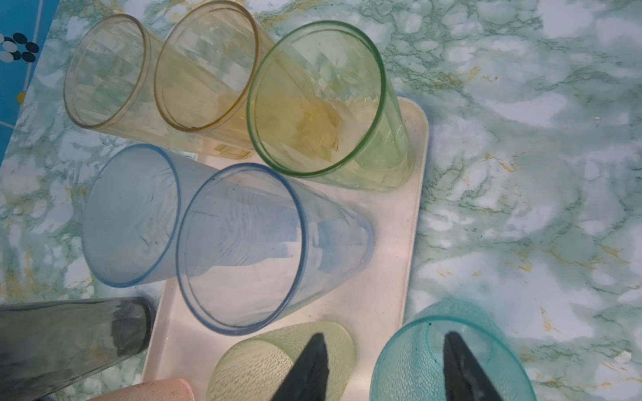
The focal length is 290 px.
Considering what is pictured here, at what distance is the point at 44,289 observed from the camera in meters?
0.460

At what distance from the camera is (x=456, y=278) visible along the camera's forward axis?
24.0 centimetres

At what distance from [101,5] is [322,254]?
56.9cm

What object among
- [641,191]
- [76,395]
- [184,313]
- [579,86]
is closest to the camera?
[641,191]

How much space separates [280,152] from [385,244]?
14.0 centimetres

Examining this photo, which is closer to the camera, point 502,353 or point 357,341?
point 502,353

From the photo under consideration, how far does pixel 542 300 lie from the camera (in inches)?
8.24

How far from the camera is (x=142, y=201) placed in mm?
227

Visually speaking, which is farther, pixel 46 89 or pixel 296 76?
pixel 46 89

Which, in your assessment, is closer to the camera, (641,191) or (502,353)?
(502,353)

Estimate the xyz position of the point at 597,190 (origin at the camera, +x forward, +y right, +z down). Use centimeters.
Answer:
(19.9, 22.1, -0.7)

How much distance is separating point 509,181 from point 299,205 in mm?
190

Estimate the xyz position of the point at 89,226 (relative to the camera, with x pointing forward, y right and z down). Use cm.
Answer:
(21.5, -14.0, 1.3)

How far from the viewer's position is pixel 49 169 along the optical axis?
49.5cm

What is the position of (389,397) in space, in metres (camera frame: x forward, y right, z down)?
(0.150, 0.036, 0.092)

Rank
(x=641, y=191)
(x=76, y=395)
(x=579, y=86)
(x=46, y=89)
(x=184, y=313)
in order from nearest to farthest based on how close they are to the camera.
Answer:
1. (x=641, y=191)
2. (x=579, y=86)
3. (x=184, y=313)
4. (x=76, y=395)
5. (x=46, y=89)

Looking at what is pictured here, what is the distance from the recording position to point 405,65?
28.4cm

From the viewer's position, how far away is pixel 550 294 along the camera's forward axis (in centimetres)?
20.7

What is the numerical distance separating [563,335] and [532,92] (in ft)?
0.623

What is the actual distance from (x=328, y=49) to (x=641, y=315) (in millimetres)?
282

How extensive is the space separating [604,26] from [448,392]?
1.018ft

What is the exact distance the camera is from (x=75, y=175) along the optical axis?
470mm

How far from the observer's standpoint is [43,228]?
47.8 cm
